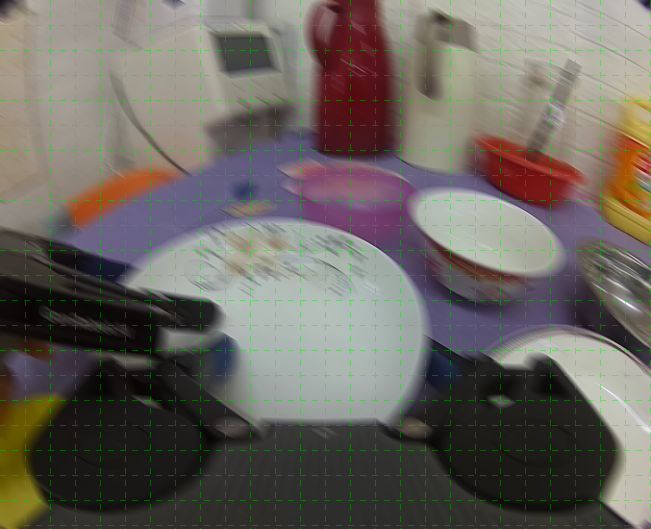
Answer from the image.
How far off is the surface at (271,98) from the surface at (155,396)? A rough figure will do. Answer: 0.65 m.
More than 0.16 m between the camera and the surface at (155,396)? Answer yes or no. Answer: No.
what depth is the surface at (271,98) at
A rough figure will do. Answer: 0.58 m.
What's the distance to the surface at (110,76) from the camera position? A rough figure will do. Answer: 0.61 m.
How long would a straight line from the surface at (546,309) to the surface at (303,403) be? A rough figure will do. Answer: 0.20 m.
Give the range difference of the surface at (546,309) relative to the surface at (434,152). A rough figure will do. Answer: -0.23 m.
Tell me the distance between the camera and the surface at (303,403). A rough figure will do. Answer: 0.12 m.
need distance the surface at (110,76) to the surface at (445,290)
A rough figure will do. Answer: 1.02 m.
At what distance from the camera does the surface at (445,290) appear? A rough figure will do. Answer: 0.21 m.
